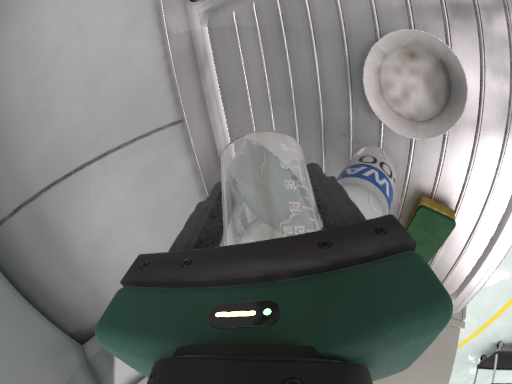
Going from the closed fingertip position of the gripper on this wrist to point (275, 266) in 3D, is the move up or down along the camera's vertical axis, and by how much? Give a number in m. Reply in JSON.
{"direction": "down", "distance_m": 0.029}

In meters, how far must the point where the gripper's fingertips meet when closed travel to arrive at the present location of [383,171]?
0.131

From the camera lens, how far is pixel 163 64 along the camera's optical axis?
0.331 m

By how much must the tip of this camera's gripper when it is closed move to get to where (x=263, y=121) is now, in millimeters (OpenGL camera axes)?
(3, 118, -175)

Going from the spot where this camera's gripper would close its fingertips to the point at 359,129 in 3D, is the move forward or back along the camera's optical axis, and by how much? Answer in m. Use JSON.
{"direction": "forward", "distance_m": 0.074}

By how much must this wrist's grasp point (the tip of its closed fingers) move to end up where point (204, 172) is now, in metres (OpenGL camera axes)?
(-0.125, 0.037, -0.274)

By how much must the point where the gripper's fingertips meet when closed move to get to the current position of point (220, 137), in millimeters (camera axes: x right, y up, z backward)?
(-88, 112, -260)

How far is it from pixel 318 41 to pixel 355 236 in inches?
10.88

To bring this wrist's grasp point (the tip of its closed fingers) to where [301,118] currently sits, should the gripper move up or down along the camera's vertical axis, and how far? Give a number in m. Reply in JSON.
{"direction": "up", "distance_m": 0.108}

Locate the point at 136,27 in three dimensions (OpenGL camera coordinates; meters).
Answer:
(-0.219, 0.302, -0.261)

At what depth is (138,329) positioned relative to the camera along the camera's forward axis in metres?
0.046

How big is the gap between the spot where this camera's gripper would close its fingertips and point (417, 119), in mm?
203

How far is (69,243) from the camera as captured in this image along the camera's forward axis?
0.861ft

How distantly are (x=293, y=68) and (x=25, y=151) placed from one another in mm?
434

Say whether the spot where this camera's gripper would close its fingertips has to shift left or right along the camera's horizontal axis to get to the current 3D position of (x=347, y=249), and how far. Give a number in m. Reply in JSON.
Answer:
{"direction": "right", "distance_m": 0.018}

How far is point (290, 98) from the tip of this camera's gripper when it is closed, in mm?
187

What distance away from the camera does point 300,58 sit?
257mm

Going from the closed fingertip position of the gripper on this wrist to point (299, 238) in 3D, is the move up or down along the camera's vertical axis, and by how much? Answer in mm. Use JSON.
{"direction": "down", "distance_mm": 23}

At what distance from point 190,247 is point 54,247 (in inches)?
13.78

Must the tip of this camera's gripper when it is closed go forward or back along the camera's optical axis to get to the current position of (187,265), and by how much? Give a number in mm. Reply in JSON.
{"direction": "back", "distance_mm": 114}
